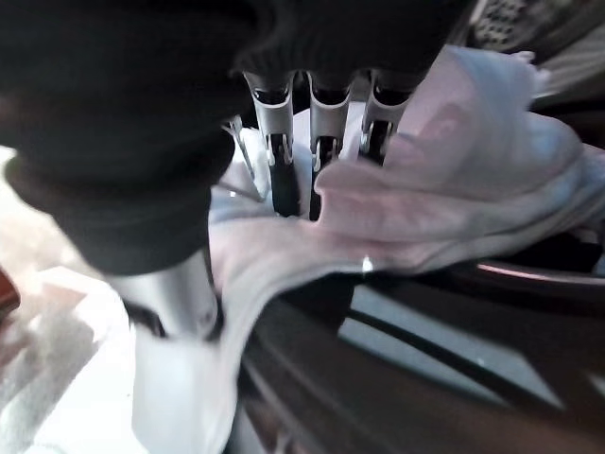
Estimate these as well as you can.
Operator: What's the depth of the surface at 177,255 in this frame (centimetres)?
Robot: Somewhere near 7.1 centimetres.
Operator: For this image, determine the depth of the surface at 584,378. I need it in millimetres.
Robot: Roughly 99 millimetres.
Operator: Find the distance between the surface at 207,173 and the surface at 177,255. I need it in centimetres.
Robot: Around 2.2 centimetres.
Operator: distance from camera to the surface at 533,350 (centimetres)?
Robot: I'd estimate 10.7 centimetres.
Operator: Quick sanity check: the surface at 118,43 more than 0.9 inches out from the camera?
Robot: Yes.
